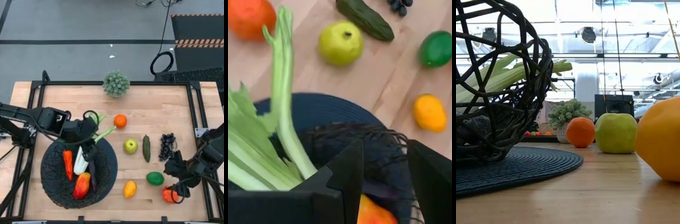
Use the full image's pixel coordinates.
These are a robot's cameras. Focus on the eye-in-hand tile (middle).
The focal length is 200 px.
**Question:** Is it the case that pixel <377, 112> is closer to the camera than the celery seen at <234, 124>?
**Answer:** nope

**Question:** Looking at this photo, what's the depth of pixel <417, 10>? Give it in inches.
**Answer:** 16.7in

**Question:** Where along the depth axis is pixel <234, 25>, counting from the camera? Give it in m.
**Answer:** 0.292m

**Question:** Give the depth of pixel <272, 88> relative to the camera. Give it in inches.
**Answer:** 7.8in

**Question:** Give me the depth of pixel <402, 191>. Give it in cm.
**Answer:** 33.2cm

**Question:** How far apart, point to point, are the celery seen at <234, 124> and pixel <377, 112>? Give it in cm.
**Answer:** 25.8cm

